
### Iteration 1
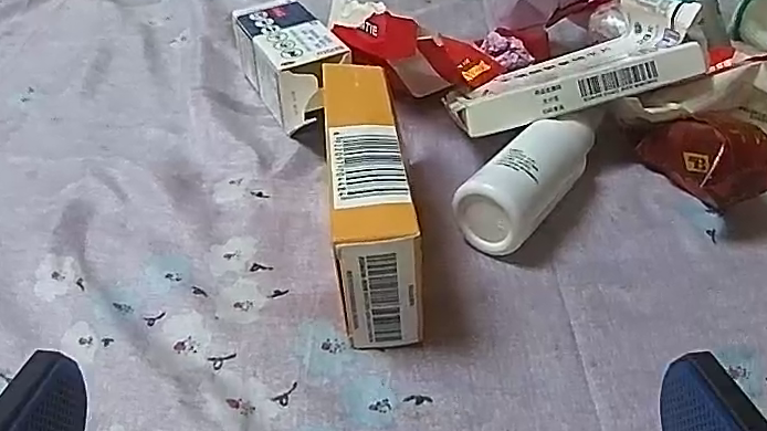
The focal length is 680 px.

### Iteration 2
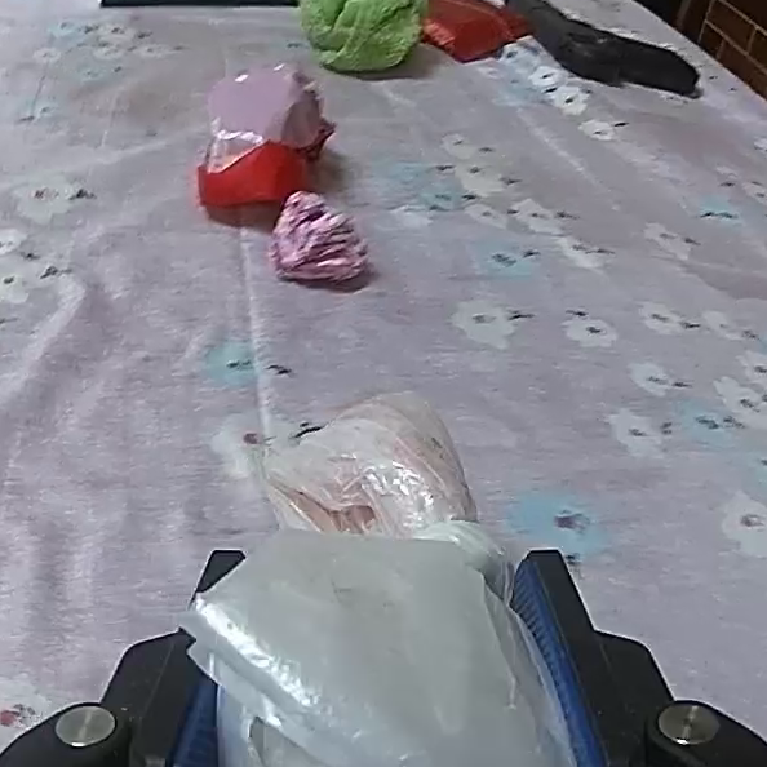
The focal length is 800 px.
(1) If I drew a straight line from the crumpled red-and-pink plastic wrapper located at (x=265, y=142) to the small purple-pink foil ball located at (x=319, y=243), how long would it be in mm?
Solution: Roughly 55 mm
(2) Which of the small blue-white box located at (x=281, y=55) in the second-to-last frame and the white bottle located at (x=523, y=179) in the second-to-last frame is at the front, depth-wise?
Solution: The white bottle
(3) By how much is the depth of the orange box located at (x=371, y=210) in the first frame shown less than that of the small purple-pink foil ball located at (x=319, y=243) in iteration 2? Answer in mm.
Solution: 64 mm
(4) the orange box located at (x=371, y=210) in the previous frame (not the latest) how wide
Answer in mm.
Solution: Roughly 24 mm
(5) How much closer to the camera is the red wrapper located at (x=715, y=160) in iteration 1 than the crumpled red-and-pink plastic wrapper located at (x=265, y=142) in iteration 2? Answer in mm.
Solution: 41 mm
